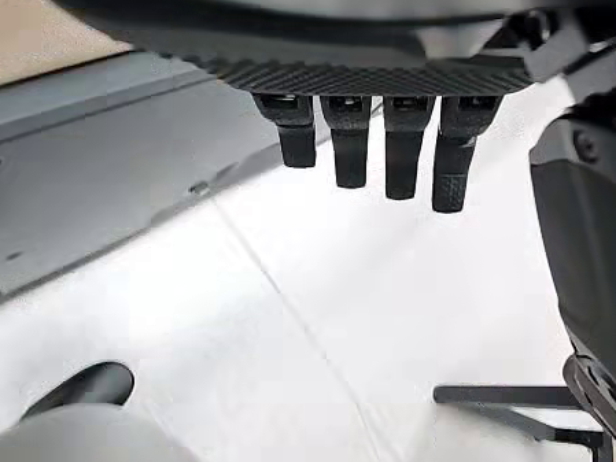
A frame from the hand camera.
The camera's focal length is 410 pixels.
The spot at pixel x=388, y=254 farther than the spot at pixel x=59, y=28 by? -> The depth gap between the spot at pixel x=59, y=28 and the farther spot at pixel x=388, y=254 is 57 cm.
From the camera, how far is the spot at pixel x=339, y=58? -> In camera coordinates, the spot at pixel x=339, y=58 has a depth of 6 cm.
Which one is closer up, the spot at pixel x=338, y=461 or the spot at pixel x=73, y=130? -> Looking at the spot at pixel x=338, y=461 and the spot at pixel x=73, y=130, what sits nearer the lens is the spot at pixel x=73, y=130.
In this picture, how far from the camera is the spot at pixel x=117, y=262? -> The spot at pixel x=117, y=262 lies at roughly 57 cm from the camera.
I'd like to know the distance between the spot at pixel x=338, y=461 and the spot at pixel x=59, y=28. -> The segment joining the spot at pixel x=338, y=461 and the spot at pixel x=59, y=28 has a length of 62 cm.
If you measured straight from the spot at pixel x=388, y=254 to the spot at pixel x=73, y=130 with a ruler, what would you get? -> The estimated distance from the spot at pixel x=73, y=130 to the spot at pixel x=388, y=254 is 60 cm.
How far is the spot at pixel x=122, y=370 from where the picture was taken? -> Along the camera's viewing axis, the spot at pixel x=122, y=370 is 51 cm out.
